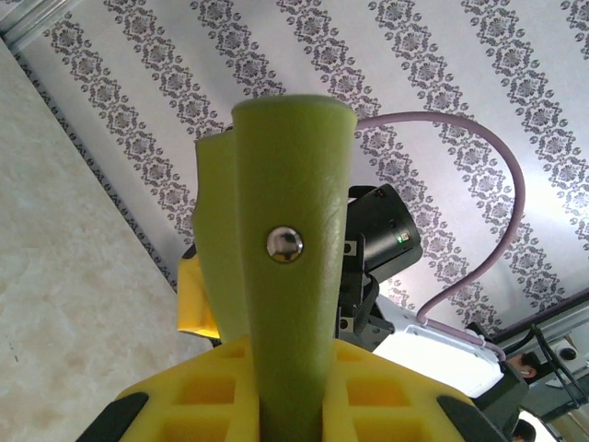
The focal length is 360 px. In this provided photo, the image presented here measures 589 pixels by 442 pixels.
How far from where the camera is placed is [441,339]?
1.218 ft

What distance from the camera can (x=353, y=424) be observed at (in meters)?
0.057

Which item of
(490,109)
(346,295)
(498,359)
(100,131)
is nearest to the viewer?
(346,295)

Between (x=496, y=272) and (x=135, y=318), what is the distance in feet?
2.196

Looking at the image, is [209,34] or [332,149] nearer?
[332,149]

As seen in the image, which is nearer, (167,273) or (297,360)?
(297,360)

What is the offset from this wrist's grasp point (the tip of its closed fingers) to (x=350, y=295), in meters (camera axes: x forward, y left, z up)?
(0.120, -0.036, -0.008)

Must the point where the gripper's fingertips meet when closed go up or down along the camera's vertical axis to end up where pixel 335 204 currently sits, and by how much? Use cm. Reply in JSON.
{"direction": "up", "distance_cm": 3.7}

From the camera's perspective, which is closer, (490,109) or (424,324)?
(424,324)

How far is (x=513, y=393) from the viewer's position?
1.286ft

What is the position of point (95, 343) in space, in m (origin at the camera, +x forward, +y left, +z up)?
(0.457, 0.246, -0.151)

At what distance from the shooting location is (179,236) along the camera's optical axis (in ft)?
2.454

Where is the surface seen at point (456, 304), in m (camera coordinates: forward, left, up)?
(0.735, -0.344, -0.164)

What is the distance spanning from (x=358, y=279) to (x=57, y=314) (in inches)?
15.38

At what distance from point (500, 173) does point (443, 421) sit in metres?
0.738

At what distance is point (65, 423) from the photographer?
1.211 ft

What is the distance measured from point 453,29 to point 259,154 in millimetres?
730

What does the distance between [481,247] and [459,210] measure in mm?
88

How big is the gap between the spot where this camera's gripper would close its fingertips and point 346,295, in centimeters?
12.5

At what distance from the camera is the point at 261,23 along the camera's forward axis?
2.155ft

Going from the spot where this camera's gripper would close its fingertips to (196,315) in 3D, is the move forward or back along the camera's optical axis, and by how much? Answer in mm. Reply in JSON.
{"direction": "forward", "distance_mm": 60}

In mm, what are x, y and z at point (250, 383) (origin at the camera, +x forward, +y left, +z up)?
(69, 7, -30)

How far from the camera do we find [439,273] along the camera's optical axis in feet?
2.389

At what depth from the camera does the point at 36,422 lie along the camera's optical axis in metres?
0.345

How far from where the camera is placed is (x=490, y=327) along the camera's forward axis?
2.424 feet

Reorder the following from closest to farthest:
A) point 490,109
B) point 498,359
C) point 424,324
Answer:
point 424,324, point 498,359, point 490,109

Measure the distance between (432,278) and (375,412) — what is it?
2.395 feet
